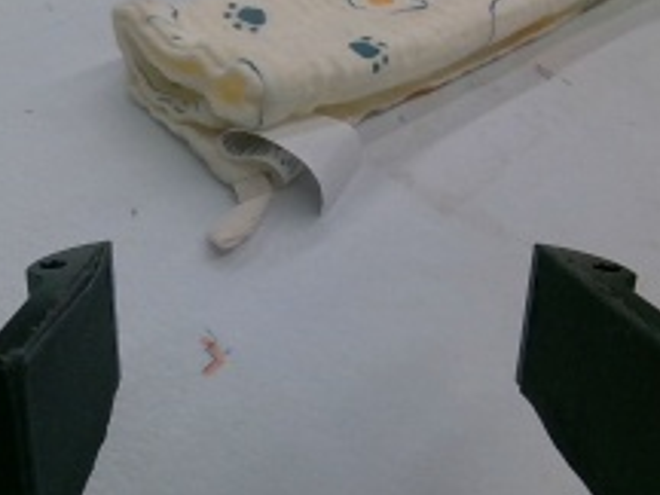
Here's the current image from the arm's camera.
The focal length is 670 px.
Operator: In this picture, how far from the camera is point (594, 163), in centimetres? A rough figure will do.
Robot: It's roughly 25 cm from the lens.
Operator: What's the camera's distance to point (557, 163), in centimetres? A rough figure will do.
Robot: Close to 25 cm.
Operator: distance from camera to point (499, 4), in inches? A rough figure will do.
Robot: Close to 10 in.
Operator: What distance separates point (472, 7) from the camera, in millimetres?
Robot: Close to 259 mm.
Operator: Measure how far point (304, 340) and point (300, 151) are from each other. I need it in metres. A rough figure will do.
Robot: Roughly 0.06 m.
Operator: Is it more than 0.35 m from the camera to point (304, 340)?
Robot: No.
